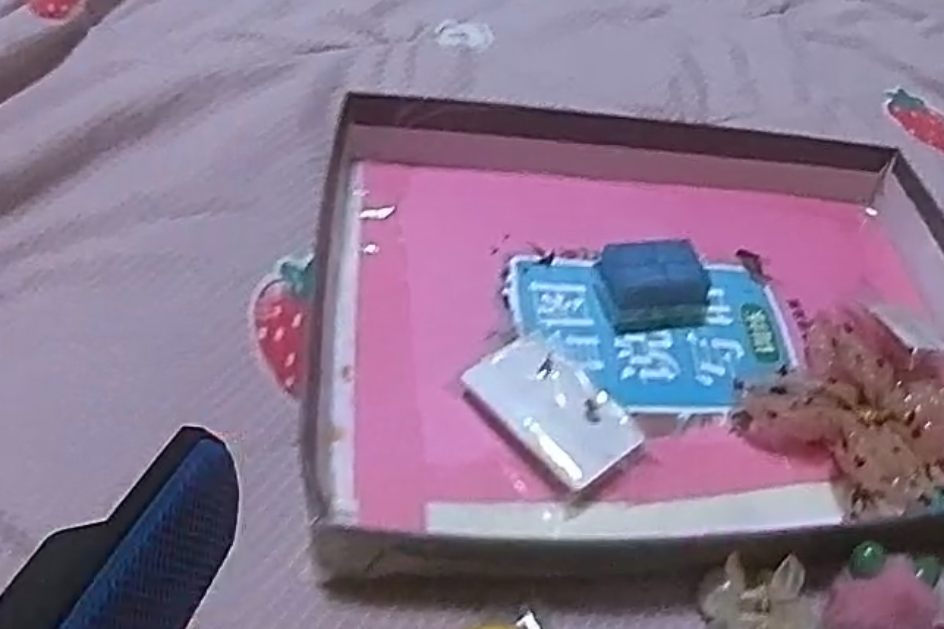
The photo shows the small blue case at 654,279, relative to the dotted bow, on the left.
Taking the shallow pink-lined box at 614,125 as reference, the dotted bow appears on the right side in the photo.
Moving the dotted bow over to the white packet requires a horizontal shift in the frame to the left.
